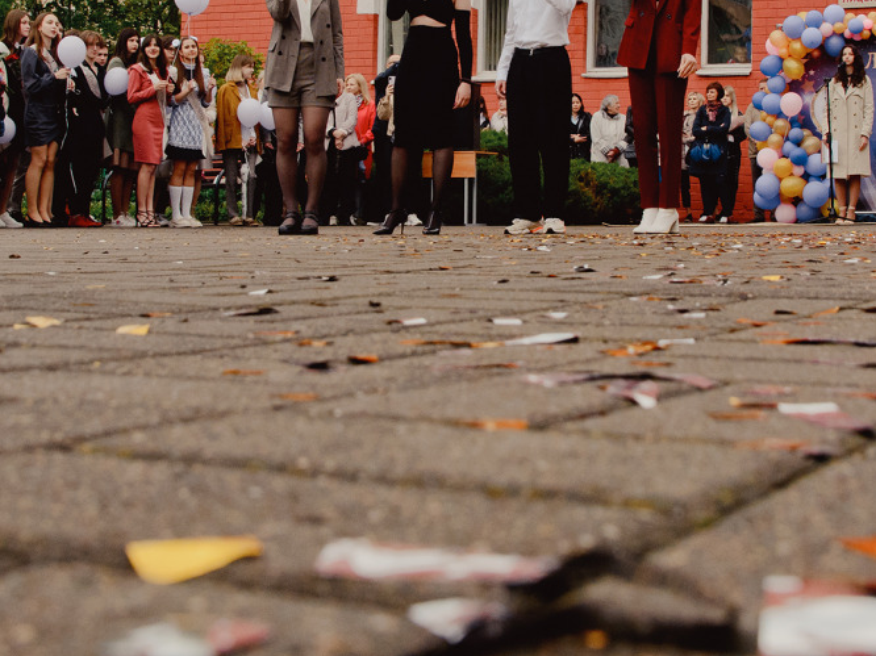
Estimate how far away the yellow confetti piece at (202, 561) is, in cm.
138.0
